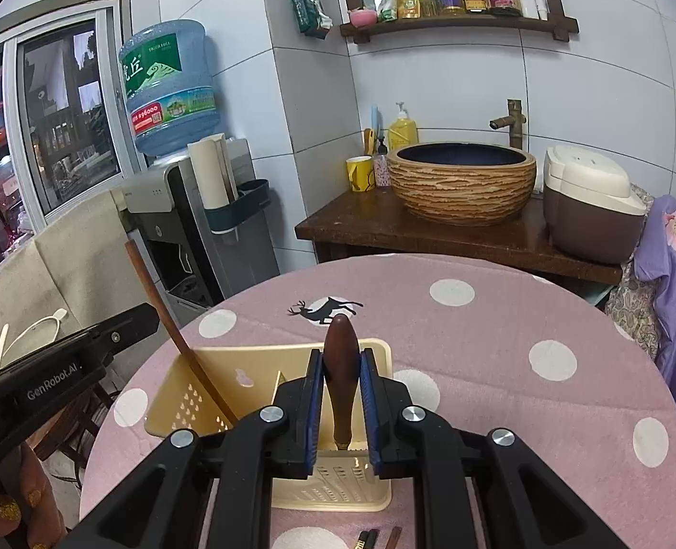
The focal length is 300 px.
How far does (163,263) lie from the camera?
0.86 m

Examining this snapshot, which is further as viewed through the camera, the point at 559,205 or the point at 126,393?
the point at 559,205

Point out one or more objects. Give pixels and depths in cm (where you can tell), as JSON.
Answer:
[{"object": "rice cooker", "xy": [590, 204]}, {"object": "woven basin", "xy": [460, 180], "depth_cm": 52.0}, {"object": "cream plastic utensil holder", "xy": [226, 381], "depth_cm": 19.2}, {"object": "water dispenser", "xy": [173, 190]}, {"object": "pink polka-dot table", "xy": [484, 357], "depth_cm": 31.4}]

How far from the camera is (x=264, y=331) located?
423 millimetres

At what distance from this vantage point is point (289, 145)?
0.71 m

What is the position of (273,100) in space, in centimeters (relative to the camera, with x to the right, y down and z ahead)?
(-16.7, -44.8, 65.2)

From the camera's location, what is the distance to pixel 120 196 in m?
0.73

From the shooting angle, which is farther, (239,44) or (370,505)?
(239,44)

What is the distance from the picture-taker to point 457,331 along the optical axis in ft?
1.18

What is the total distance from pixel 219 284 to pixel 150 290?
65.0 centimetres

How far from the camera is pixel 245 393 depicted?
7.72 inches

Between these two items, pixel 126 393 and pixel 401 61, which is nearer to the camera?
pixel 126 393

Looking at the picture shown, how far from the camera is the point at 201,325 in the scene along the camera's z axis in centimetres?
45.9

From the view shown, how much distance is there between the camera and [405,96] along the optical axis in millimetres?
841

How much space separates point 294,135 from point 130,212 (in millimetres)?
553

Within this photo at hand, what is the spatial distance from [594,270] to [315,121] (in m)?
0.79

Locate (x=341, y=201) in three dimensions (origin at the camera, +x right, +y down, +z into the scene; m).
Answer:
(0.011, -0.219, 0.871)

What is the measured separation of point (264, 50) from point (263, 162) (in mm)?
327
